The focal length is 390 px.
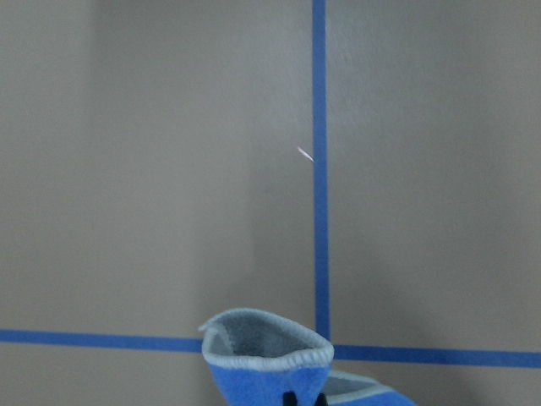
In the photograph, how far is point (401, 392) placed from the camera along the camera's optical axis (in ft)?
0.879

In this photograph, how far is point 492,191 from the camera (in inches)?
10.77

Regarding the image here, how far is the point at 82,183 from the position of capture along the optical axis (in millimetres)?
330

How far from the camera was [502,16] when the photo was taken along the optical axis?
0.287 metres

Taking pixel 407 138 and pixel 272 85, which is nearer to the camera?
pixel 407 138

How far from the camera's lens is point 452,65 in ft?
0.944

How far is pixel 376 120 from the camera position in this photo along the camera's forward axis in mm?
293

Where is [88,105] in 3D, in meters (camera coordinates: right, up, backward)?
(-0.158, 0.083, -0.337)

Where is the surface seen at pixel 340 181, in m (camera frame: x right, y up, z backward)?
(0.051, 0.015, -0.293)

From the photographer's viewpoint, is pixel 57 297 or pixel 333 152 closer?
pixel 333 152

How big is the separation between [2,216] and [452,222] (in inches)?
14.45

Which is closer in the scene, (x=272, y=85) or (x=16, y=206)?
(x=272, y=85)

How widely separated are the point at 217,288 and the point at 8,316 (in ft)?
0.608

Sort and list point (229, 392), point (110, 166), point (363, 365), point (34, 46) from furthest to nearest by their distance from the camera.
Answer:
point (34, 46) > point (110, 166) > point (363, 365) > point (229, 392)

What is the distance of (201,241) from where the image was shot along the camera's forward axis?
1.003 feet

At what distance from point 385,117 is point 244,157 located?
4.38 inches

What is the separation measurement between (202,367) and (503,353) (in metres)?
0.211

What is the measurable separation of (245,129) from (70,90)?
164 mm

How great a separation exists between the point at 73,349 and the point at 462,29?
0.390 metres

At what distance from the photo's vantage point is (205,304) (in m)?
0.299

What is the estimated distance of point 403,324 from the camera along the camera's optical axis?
0.273m

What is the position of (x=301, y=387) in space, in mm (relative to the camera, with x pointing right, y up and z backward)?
(13, -80, -168)

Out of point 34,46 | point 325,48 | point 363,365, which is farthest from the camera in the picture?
point 34,46
